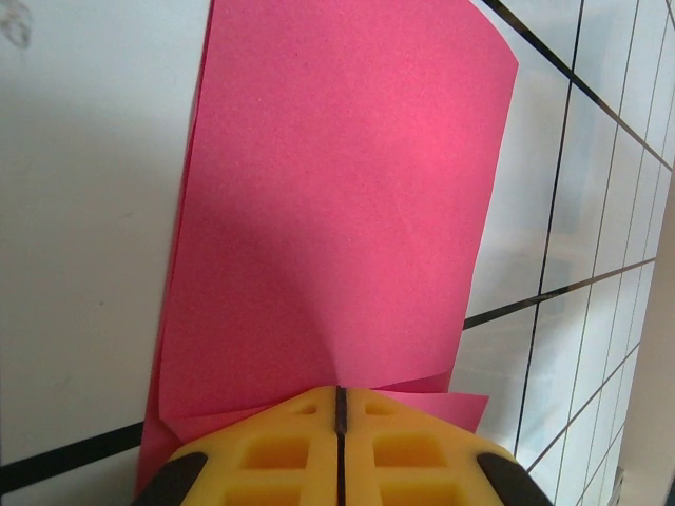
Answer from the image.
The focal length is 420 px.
the spot at pixel (x=565, y=384) z distance from camera - 25.7cm
the spot at pixel (x=522, y=346) z distance from camera - 18.8cm
the spot at pixel (x=196, y=203) z distance from camera - 6.6cm
the spot at pixel (x=671, y=176) z distance from camera - 48.5cm
